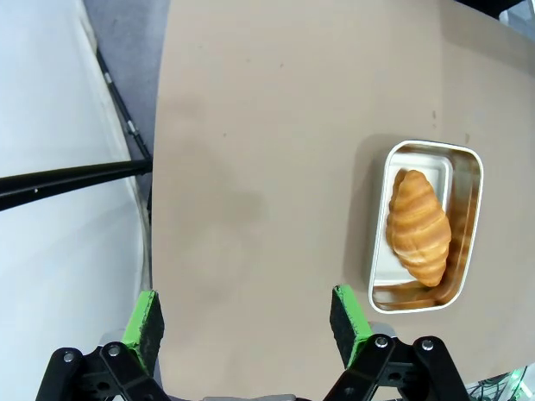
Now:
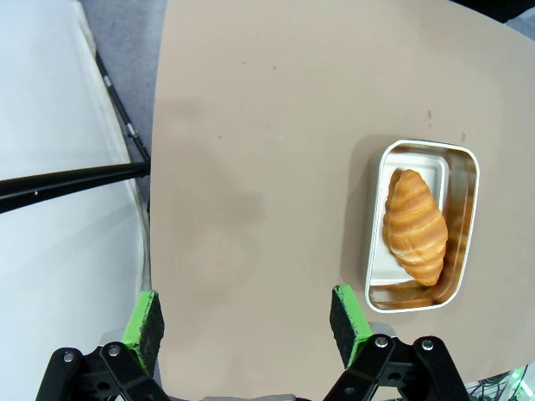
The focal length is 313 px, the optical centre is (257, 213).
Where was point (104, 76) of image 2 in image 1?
[105, 73]
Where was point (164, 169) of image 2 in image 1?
[166, 167]
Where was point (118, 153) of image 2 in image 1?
[118, 150]
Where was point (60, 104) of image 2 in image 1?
[61, 101]
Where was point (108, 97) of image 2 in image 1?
[108, 94]
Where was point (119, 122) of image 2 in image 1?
[119, 118]
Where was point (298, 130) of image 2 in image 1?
[303, 129]
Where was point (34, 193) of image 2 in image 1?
[34, 191]
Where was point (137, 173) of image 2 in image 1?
[137, 171]
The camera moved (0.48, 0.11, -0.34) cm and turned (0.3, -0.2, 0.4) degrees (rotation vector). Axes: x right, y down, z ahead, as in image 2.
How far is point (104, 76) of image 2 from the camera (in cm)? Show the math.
In image 1: (105, 73)
Lens distortion: too large to triangulate
Depth by eye ≈ 100.4 cm
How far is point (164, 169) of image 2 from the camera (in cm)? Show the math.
In image 1: (166, 167)
Lens distortion: small
With the camera's turn undone = (166, 167) rotated by (-0.3, 0.2, -0.4) degrees = (167, 169)
Shift in x = 167 - 164 = 3 px, too small to triangulate
Depth by eye ≈ 34.5 cm
